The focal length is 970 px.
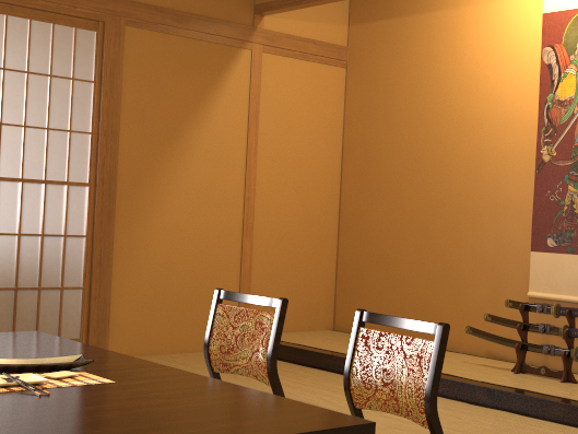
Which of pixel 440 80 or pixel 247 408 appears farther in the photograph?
pixel 440 80

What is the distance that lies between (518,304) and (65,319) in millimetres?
5089

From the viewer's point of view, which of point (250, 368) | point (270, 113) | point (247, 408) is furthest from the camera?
point (270, 113)

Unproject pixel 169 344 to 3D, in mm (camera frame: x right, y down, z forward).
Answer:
(-723, 779, 5972)

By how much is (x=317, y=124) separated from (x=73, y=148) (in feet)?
11.0

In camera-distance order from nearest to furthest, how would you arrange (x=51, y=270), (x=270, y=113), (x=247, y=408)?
(x=247, y=408), (x=270, y=113), (x=51, y=270)

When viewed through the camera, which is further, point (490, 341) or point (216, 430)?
point (490, 341)

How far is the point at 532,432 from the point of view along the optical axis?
13.5 ft

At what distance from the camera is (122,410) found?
253cm

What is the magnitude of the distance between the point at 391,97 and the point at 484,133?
86 centimetres

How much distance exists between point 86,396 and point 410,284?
3.79 meters

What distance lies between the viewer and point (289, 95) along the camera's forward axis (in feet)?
21.3

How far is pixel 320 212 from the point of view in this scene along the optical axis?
6703 millimetres

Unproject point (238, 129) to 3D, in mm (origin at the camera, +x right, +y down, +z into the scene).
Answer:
(-320, -561, 6244)

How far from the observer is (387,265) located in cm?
642

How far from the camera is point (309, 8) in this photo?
658 cm

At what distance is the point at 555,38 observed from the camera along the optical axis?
5428 mm

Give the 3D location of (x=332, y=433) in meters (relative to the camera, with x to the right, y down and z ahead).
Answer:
(0.11, 0.54, 2.41)

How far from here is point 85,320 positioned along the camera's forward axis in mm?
5632

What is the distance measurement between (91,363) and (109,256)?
2469 mm

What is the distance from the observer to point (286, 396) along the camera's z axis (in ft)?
15.5

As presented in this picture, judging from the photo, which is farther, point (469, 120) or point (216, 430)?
point (469, 120)

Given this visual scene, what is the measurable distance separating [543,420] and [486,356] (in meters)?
1.36
